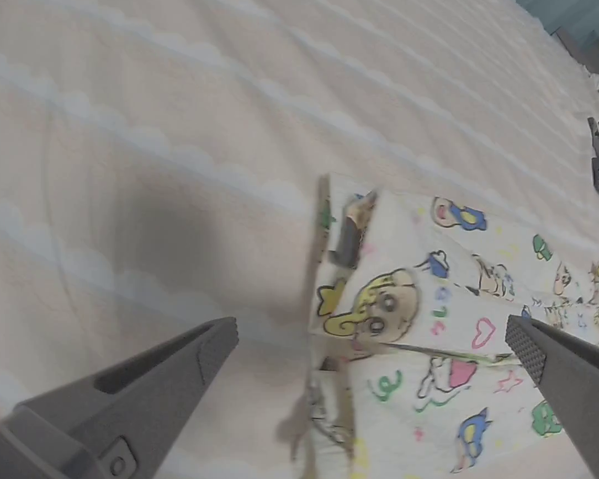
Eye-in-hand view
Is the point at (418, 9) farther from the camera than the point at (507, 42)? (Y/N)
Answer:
N
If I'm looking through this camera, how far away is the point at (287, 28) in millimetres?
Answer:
about 214 mm
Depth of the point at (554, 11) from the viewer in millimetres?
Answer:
about 786 mm
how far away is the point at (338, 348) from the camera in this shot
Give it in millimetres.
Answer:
about 155 mm
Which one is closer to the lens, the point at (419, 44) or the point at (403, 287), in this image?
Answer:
the point at (403, 287)
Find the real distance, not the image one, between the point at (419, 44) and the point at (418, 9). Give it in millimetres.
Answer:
about 105 mm
